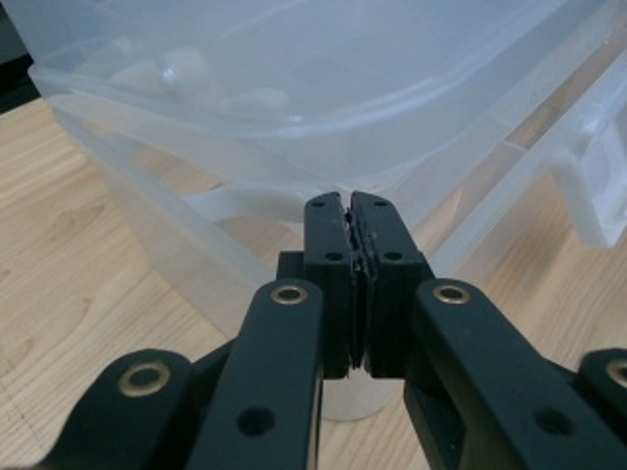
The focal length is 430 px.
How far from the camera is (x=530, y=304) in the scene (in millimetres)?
222

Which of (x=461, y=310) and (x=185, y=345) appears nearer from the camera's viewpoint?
(x=461, y=310)

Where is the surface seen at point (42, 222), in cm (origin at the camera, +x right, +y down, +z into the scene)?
(-17.9, -0.8, 28.0)

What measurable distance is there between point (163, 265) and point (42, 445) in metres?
0.098

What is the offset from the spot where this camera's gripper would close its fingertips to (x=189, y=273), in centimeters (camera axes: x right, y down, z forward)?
(-7.5, 1.8, 11.1)

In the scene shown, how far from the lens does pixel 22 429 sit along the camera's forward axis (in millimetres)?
190

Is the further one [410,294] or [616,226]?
[616,226]

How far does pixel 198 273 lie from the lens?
8.57 inches

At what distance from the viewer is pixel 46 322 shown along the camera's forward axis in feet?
0.747

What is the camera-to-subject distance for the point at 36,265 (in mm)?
255

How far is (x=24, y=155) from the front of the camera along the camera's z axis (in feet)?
1.087

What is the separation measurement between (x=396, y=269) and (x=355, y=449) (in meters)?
0.126

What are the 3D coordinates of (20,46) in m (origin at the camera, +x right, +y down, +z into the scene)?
(-0.963, -0.622, 1.394)

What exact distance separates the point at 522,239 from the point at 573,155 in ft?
0.318

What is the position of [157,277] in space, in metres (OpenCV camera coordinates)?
(-0.090, 0.024, 0.246)

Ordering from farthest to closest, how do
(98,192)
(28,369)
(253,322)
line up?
(98,192) > (28,369) > (253,322)

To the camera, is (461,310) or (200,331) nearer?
(461,310)

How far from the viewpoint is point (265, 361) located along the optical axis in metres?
0.061

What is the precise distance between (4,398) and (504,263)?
26.5 centimetres

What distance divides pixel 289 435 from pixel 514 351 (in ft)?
0.115

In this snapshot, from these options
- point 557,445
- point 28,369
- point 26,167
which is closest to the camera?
point 557,445

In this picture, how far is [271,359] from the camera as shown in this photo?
6.1 cm

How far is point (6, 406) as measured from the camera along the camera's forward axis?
19.7cm

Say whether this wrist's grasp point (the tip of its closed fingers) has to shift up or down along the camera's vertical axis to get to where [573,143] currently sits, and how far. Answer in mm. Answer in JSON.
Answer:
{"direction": "up", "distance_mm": 37}

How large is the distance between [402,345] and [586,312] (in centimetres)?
18.0

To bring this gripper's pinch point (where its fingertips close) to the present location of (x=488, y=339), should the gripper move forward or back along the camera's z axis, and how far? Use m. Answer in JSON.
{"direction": "back", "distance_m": 0.047}

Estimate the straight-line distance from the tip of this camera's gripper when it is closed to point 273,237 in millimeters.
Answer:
134
